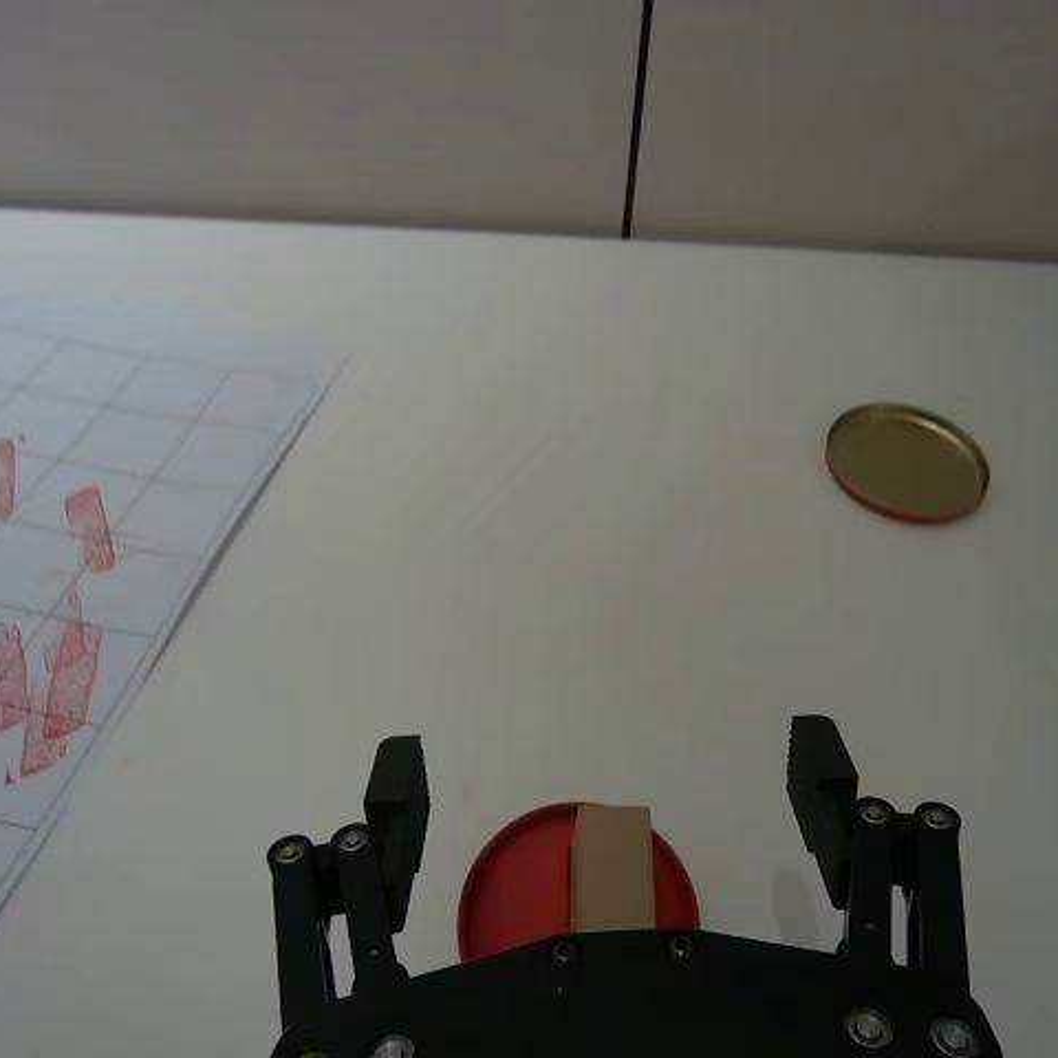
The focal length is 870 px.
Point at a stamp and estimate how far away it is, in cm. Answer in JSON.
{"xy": [613, 862], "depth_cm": 23.3}
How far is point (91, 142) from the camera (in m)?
0.418
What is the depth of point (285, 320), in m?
0.393
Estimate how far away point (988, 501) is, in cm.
35.2
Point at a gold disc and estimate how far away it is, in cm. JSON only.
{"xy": [909, 461], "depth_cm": 35.9}
